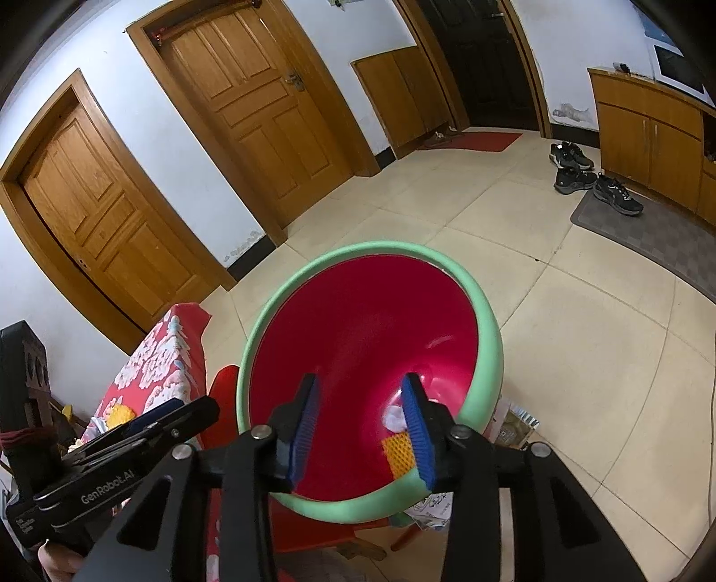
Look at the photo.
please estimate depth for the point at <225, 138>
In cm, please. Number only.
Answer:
139.6
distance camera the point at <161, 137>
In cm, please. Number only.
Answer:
103.0
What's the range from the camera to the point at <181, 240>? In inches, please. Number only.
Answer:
60.7
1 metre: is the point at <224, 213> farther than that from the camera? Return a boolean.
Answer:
True
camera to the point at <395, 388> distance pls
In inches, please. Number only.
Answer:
16.1
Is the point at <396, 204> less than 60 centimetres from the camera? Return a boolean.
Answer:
False
